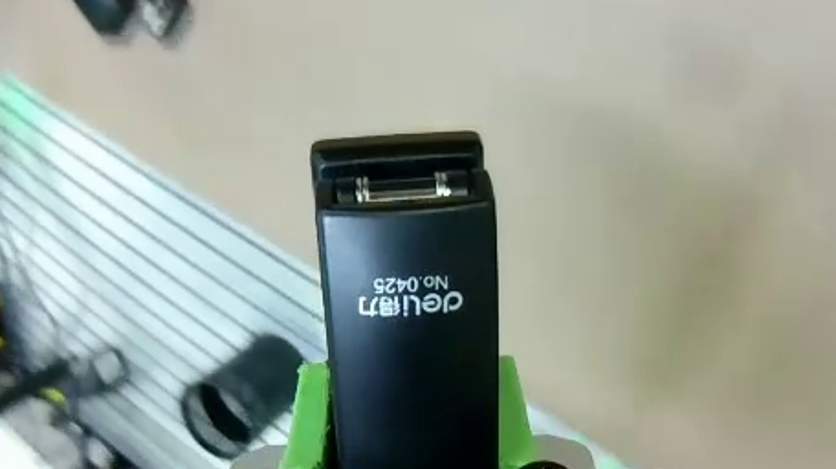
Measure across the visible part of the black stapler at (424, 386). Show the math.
True span ≈ 2.7 cm
Edges: (332, 394), (500, 380)
Span in pixels = √((500 - 332)² + (394 - 380)²) = 169 px
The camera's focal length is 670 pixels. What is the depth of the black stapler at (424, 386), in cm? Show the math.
Depth = focal length × true span / span in pixels = 670 × 2.7 / 169 = 10.7 cm
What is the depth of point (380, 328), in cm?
10.3
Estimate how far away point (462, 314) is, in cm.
10.2
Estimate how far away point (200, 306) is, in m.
0.654
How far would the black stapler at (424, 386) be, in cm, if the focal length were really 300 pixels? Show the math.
Depth = focal length × true span / span in pixels = 300 × 2.7 / 169 = 4.8 cm
